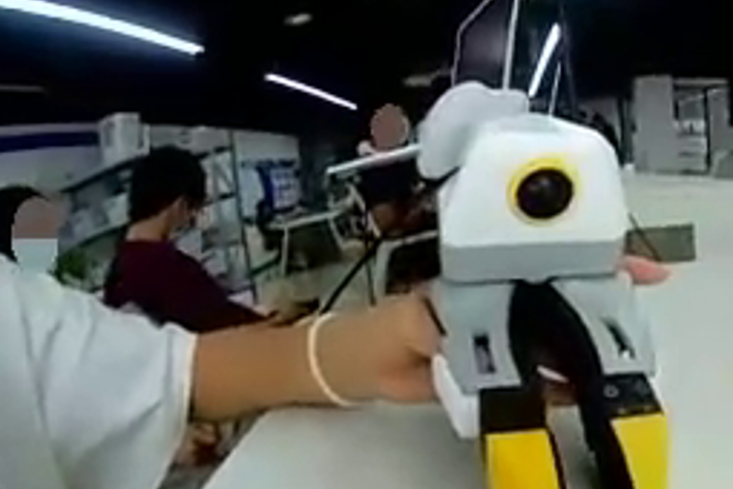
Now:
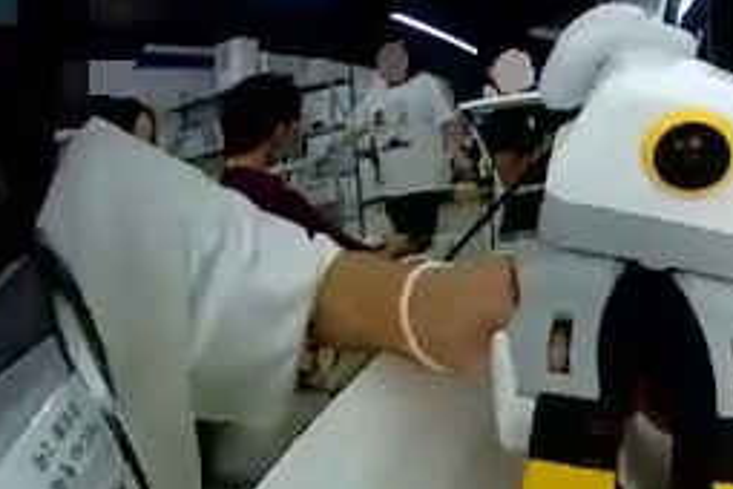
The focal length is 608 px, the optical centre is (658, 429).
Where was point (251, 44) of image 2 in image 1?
[132, 118]
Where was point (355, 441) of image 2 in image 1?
out of view
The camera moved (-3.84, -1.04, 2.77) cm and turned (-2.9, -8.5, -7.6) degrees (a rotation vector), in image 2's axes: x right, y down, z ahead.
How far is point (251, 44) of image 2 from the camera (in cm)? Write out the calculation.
Same point in image 1: (132, 118)
Lens distortion: too large to triangulate
Estimated depth ≈ 356.8 cm
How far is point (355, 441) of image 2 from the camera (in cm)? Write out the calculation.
Same point in image 1: out of view, so can't triangulate
Estimated depth ≈ 24.9 cm
